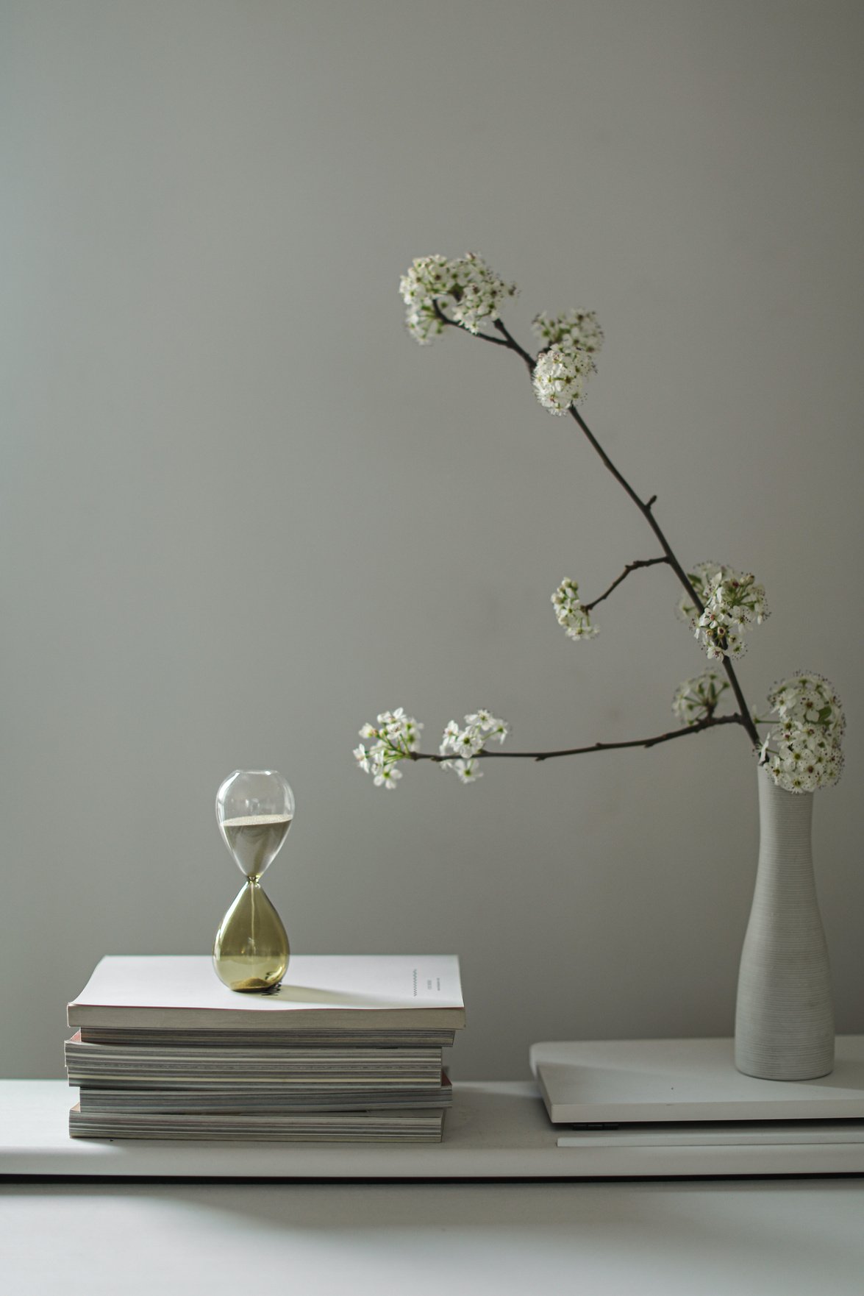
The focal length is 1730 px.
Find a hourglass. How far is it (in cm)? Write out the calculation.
Location: (251, 853)
Edge pixels: (246, 991), (256, 770)
Size in pixels = sqrt((256 - 246)^2 + (991 - 770)^2) = 221 px
Actual size: about 14.9 cm
Distance from the camera = focal length * actual size / size in pixels = 1730 * 14.9 / 221 = 116.6 cm
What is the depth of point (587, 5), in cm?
141.1
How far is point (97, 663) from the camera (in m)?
1.407
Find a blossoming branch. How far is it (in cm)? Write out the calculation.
Location: (700, 599)
Edge pixels: (420, 257), (789, 789)
Size in pixels = sqrt((789 - 420)^2 + (789 - 257)^2) = 647 px
Actual size: about 44.6 cm
Distance from the camera = focal length * actual size / size in pixels = 1730 * 44.6 / 647 = 119.3 cm
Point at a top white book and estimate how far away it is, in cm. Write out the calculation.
Location: (285, 1005)
Edge pixels: (71, 1005), (460, 993)
Size in pixels = sqrt((460 - 71)^2 + (1005 - 993)^2) = 389 px
Actual size: about 26.0 cm
Distance from the camera = focal length * actual size / size in pixels = 1730 * 26.0 / 389 = 115.6 cm
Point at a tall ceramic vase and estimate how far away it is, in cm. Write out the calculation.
Location: (784, 950)
Edge pixels: (765, 771), (784, 1077)
Size in pixels = sqrt((784 - 765)^2 + (1077 - 771)^2) = 307 px
Actual size: about 21.2 cm
Distance from the camera = focal length * actual size / size in pixels = 1730 * 21.2 / 307 = 119.5 cm
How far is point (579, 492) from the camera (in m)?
1.413
